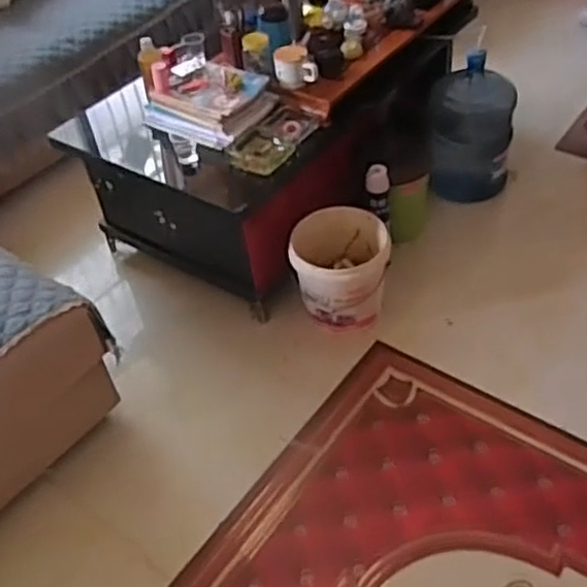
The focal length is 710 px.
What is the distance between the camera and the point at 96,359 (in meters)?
1.668

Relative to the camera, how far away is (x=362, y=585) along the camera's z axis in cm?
147.9

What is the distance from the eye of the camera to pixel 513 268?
208.3cm

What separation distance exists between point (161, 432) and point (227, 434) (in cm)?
17.1

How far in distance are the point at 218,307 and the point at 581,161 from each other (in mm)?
1336

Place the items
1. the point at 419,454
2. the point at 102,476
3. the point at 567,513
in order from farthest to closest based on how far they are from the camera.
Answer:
the point at 102,476 → the point at 419,454 → the point at 567,513

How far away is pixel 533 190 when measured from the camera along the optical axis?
7.537 feet

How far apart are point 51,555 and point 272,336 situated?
29.47 inches

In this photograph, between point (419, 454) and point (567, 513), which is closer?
point (567, 513)

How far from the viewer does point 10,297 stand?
1605 mm

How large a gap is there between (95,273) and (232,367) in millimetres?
645

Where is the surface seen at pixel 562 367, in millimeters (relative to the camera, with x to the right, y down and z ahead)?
(684, 186, 1767)

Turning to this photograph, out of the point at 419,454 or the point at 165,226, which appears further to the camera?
the point at 165,226

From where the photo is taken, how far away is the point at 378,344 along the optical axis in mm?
1924

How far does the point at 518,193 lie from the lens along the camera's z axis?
229.4cm

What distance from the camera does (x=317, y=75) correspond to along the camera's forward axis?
185.3 cm

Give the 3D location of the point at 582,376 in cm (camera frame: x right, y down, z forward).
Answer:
(72.6, 20.5, 174.6)

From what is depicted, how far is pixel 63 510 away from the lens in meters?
1.772

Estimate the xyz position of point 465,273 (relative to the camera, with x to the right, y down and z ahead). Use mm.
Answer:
(511, -60, 2064)

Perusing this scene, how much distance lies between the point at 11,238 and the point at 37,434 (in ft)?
3.513

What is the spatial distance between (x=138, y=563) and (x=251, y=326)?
65.3 centimetres

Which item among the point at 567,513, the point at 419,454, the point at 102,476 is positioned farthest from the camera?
the point at 102,476
